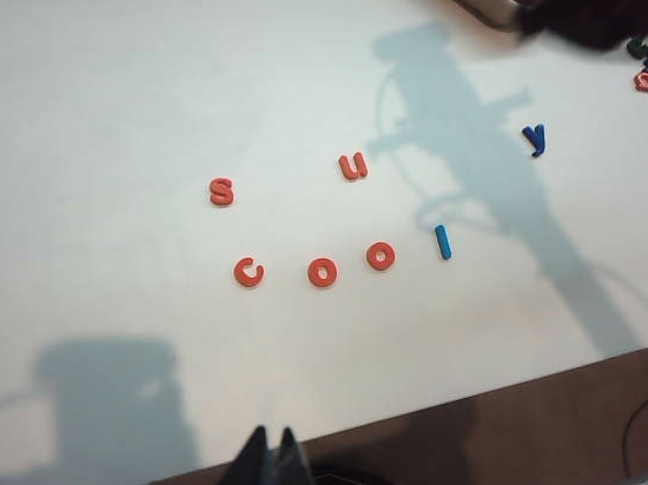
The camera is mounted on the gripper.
The bar seen at (444, 240) appears at a camera distance of 19.2 inches.
The scene depth at point (260, 92) is 19.6 inches.
Point (292, 402) lies at roughly 16.6 inches from the camera.
Measured from the camera, point (207, 310) is 16.9 inches away.
Depth-wise, point (577, 385) exceeds point (292, 194) by 31.3 inches.
The segment joining point (577, 385) and the bar seen at (444, 240) has a length of 38.6 inches.
From the viewpoint of this photo, point (218, 118) is 18.9 inches away.
